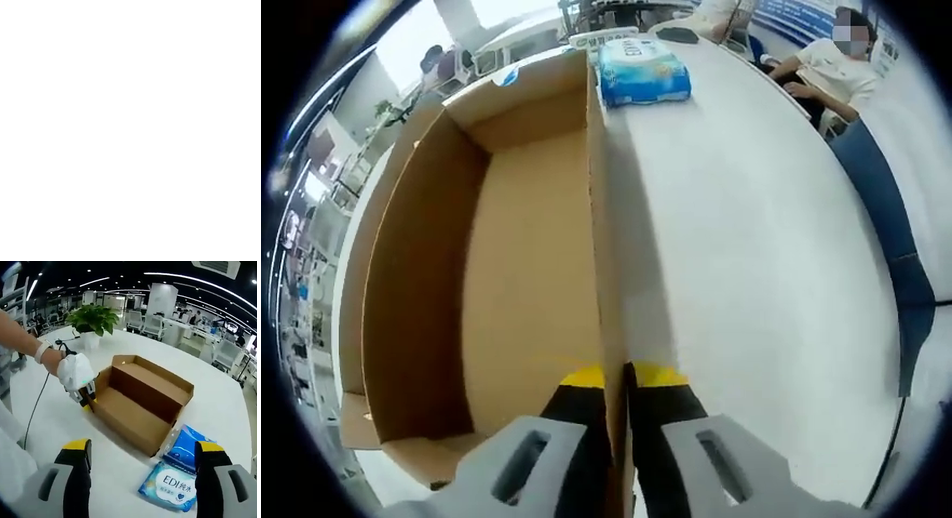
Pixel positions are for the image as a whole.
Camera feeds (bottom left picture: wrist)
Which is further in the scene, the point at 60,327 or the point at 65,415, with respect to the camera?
the point at 60,327

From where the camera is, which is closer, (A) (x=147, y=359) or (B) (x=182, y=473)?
(B) (x=182, y=473)

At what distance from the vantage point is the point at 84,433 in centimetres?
30.6

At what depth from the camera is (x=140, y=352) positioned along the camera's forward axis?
2.428 feet

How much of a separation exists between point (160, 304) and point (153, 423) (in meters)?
5.325

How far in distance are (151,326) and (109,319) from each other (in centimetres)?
237.7

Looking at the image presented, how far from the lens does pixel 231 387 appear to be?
0.563 metres

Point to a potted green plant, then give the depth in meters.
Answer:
(91, 319), 0.575 meters

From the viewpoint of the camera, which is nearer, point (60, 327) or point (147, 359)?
point (147, 359)

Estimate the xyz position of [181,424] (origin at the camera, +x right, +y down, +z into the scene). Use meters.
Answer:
(0.184, 0.123, 0.349)

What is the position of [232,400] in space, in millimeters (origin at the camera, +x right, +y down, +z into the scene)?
(619, 64, 459)

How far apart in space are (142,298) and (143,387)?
5860mm

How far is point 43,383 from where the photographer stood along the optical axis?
0.448 meters

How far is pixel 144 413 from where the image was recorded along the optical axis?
1.221 ft

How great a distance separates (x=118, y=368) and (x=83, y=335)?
47.5 centimetres

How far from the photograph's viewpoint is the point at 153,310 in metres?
4.086

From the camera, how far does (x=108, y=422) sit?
1.022 ft

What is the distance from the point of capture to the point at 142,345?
84.9cm

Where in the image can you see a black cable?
(32, 415)

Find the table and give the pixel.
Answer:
(40, 400)
